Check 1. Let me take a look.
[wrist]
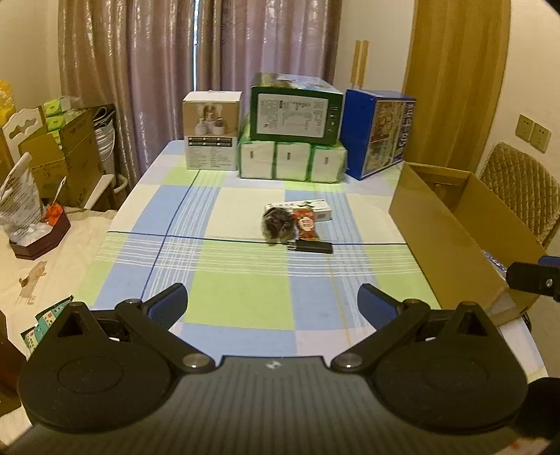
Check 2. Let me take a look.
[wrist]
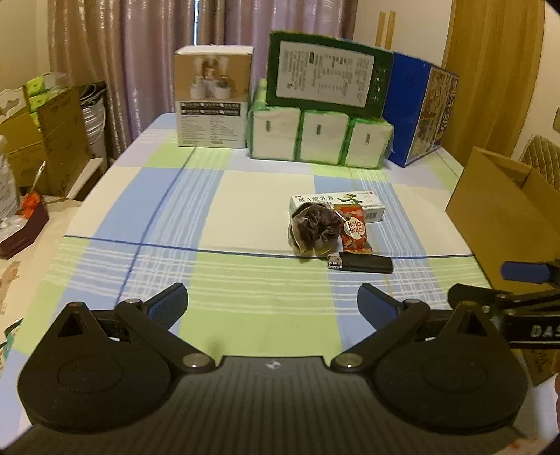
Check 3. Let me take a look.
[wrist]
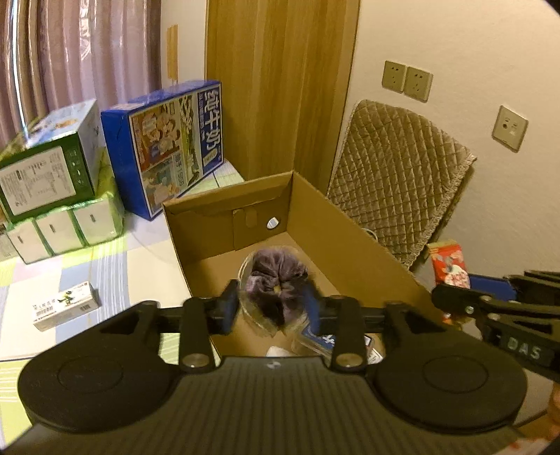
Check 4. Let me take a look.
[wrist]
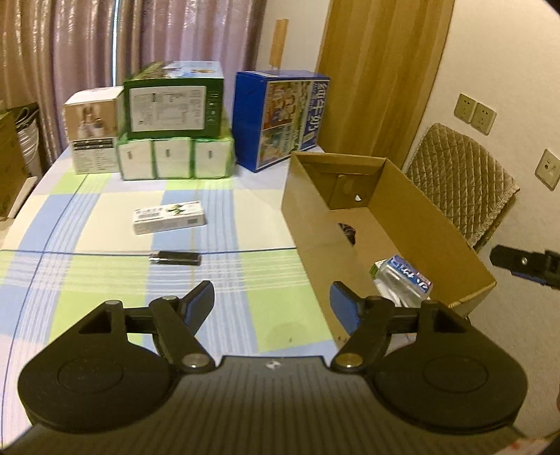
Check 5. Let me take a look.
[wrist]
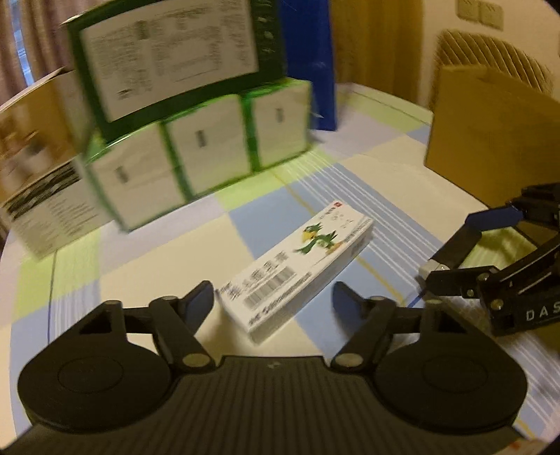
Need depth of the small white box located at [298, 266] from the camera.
170 mm
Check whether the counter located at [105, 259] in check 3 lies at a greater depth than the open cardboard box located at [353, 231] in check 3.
Yes
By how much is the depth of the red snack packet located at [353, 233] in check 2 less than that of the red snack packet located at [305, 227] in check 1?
166 mm
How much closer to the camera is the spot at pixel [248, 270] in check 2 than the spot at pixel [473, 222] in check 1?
218 mm
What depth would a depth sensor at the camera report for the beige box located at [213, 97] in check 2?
402 mm
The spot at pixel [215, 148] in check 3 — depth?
619 mm
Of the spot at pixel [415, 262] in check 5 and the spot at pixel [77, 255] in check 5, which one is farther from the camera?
The spot at pixel [77, 255] in check 5
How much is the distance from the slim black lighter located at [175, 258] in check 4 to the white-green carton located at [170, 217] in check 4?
75 mm
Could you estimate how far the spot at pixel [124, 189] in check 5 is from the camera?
221 mm
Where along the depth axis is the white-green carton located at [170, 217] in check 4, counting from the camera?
415 mm
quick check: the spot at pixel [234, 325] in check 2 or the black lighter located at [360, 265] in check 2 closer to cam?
The spot at pixel [234, 325] in check 2
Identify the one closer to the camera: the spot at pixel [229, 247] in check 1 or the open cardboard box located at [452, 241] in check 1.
The open cardboard box located at [452, 241] in check 1
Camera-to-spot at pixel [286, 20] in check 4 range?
810 mm
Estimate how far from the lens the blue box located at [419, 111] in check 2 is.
403 mm
